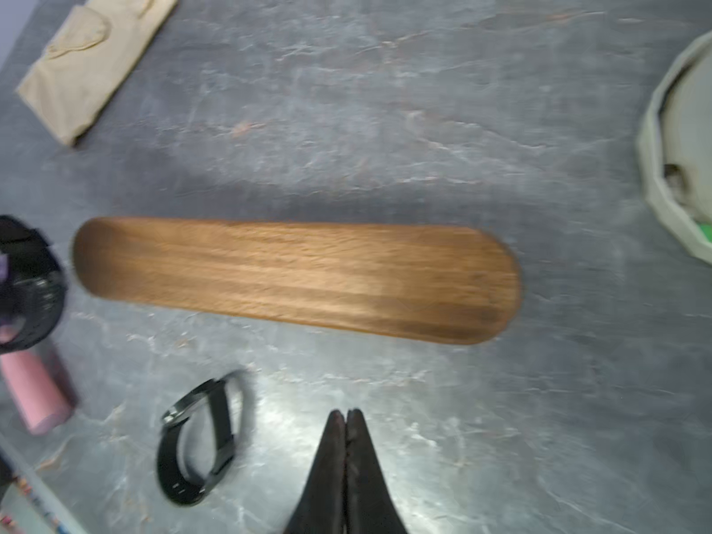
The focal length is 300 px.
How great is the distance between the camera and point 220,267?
6.19 inches

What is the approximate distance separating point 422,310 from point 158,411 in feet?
0.789

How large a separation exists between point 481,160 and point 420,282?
5.23 inches

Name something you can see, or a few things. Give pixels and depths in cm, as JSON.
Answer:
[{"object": "spare black watch", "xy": [189, 494], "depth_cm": 21.4}]

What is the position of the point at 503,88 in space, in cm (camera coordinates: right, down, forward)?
(11.1, -12.5, 22.8)

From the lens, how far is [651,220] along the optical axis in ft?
0.640

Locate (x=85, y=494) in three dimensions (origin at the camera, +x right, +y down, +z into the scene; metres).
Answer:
(-0.227, 0.178, 0.243)

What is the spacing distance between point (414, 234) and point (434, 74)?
0.562 feet

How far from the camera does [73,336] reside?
0.898 ft

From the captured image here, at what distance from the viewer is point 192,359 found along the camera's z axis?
244 mm

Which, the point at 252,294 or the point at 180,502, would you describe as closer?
the point at 252,294

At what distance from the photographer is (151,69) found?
0.314 meters

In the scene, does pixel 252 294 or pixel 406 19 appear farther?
pixel 406 19

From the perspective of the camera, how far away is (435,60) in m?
0.244

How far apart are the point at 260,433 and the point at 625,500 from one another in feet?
0.735

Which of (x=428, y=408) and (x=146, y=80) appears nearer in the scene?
(x=428, y=408)

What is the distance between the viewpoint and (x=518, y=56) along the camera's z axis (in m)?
0.230

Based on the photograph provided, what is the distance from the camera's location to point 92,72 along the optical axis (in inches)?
12.82
